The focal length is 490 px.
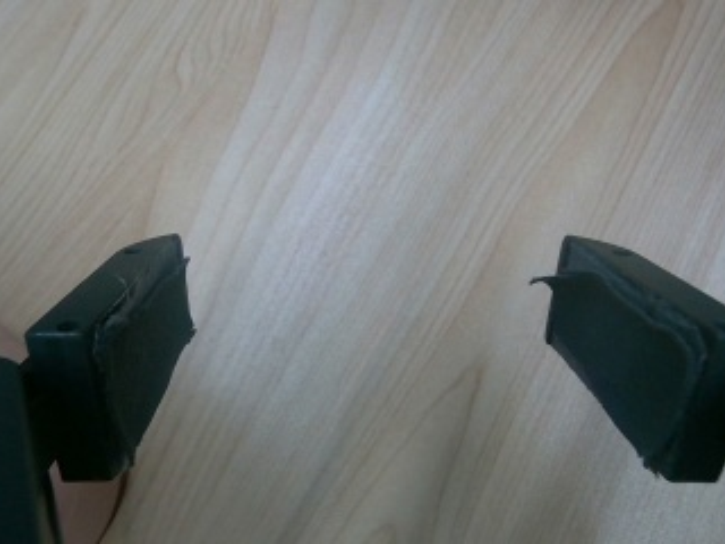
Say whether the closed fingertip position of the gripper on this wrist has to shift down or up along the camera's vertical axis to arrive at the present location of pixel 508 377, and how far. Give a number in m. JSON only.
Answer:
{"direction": "down", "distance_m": 0.027}

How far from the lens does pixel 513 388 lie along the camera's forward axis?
0.138 meters

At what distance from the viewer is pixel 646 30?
0.559 ft

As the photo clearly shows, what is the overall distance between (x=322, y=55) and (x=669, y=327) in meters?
0.160

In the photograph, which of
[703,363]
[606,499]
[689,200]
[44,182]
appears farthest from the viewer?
[44,182]

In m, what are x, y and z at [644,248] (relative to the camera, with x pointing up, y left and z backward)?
(0.007, -0.081, -0.146)

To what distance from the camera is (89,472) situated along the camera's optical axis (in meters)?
0.073

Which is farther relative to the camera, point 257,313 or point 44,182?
point 44,182

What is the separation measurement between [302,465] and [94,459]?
77 mm

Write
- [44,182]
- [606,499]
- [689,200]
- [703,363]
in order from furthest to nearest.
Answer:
[44,182], [689,200], [606,499], [703,363]

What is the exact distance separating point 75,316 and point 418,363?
0.316ft

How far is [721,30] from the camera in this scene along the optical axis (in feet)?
0.545

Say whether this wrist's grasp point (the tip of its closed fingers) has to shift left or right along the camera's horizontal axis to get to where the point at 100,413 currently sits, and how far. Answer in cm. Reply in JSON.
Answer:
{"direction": "left", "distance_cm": 4.2}

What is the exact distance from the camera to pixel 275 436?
0.144 m

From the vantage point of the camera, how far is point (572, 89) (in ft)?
0.547

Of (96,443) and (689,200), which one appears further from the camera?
(689,200)

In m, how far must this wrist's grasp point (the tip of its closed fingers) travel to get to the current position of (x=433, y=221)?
0.054

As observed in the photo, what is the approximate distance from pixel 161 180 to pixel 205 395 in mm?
85

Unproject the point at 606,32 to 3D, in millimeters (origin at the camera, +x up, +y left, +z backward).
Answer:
(82, -83, -173)

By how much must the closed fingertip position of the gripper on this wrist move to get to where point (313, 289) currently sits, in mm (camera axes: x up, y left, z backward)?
(-3, 19, -46)

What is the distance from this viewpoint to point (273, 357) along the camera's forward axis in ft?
0.500

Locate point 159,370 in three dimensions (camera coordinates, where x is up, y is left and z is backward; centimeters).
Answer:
(-1.8, 3.7, -8.8)

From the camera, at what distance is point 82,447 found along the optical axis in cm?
7.2

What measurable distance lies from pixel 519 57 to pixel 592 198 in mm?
59

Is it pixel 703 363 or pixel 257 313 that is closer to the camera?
pixel 703 363

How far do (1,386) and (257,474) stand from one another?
0.297ft

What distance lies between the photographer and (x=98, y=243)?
17.8 cm
